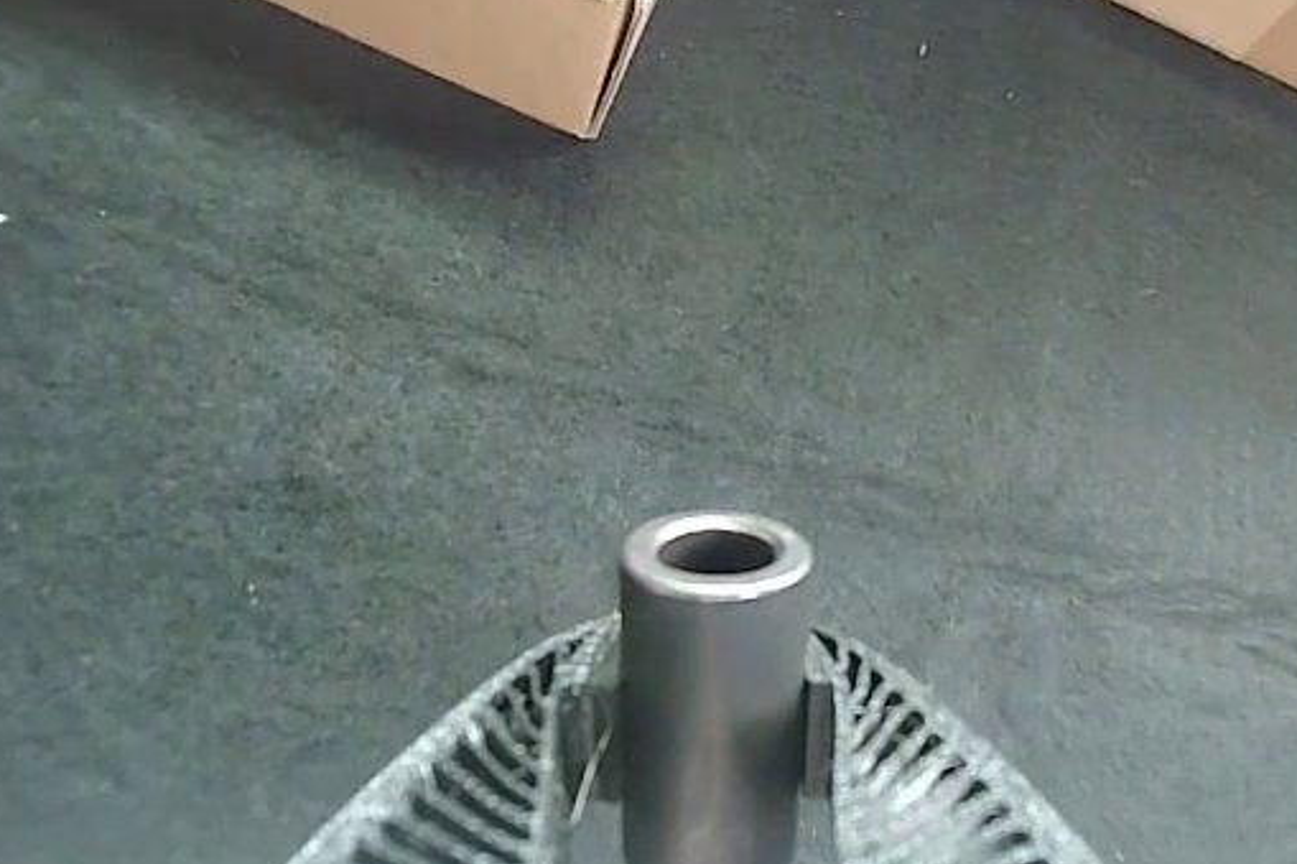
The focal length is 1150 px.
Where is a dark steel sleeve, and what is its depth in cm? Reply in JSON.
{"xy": [712, 630], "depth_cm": 11.1}
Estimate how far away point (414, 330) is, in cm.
21.5
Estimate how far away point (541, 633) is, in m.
0.199
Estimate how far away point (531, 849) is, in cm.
9.3
